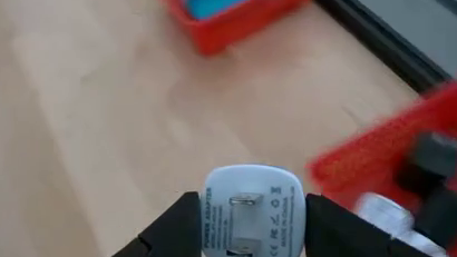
> Along whichever side is longest, how long is the small black cube near [435, 156]? Roughly is fine.
45 mm
> What distance separates the small black cube near [435, 156] from the camera? Roughly is fine.
251 mm
